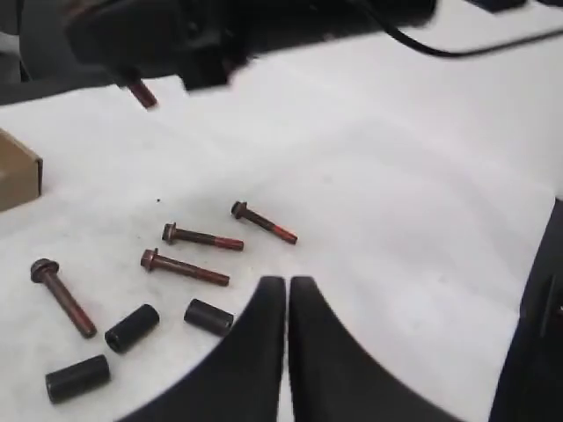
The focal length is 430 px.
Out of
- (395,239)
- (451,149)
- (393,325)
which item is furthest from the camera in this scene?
(451,149)

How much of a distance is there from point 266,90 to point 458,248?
0.425 meters

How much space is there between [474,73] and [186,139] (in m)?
0.464

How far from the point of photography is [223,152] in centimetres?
54.4

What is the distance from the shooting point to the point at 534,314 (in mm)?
423

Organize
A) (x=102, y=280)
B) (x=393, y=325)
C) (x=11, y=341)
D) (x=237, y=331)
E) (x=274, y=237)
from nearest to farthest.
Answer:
(x=237, y=331) → (x=11, y=341) → (x=102, y=280) → (x=393, y=325) → (x=274, y=237)

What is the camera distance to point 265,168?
537 millimetres

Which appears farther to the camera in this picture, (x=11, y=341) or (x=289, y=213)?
(x=289, y=213)

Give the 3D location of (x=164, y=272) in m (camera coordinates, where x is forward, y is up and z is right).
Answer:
(0.359, -0.067, -0.097)

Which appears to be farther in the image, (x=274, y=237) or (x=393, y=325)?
(x=274, y=237)

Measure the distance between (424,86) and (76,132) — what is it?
0.547m

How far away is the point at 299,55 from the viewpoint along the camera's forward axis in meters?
0.862

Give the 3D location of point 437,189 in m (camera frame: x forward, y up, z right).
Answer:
(0.595, 0.004, 0.212)

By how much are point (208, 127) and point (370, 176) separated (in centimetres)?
22.9

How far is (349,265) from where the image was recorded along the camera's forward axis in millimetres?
421

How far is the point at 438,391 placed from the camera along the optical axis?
32.7cm

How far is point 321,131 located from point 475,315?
0.355m

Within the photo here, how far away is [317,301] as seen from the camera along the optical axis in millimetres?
100

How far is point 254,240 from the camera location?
1.375ft

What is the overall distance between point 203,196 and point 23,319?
20.3 centimetres

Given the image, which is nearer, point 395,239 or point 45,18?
point 395,239

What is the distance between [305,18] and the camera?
214mm

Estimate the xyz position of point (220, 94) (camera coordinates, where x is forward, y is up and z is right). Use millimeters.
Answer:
(695, 156, -99)
